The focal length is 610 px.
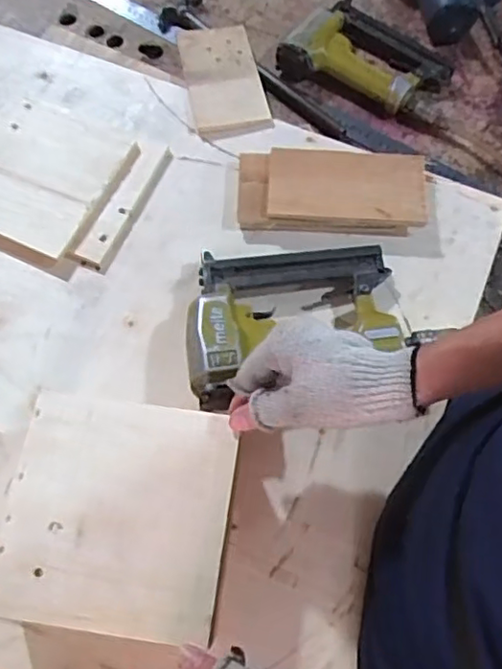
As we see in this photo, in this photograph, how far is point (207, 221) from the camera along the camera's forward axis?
664 mm

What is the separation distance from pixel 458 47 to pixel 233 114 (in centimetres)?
31.5

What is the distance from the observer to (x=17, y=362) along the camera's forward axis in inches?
24.20

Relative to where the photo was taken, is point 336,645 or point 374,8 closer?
point 336,645

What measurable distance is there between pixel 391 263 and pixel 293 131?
0.662 feet

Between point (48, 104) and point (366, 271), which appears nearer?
point (366, 271)

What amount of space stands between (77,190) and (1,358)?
201mm

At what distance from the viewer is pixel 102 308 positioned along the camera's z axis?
0.638 meters

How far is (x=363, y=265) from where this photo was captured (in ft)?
2.061

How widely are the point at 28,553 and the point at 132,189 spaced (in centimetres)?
39.5

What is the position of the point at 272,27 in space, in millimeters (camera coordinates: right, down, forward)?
(29, -412, 810)

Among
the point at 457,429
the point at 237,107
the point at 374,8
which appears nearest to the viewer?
the point at 457,429

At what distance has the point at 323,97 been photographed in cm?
76.3

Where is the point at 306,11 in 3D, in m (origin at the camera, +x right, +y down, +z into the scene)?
(0.074, -0.435, 0.815)

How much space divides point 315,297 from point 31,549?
35.5 cm

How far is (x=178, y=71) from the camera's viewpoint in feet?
2.549

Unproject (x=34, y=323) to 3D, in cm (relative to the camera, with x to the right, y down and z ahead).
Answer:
(-22.5, -1.2, 63.3)

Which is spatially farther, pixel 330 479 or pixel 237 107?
pixel 237 107

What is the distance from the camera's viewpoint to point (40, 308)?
25.10 inches

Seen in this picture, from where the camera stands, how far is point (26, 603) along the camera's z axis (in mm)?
445

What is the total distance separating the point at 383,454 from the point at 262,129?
1.305ft

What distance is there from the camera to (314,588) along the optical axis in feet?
1.782

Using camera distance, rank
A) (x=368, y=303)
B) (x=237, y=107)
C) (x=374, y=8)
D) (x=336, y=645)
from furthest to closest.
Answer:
(x=374, y=8) > (x=237, y=107) > (x=368, y=303) > (x=336, y=645)
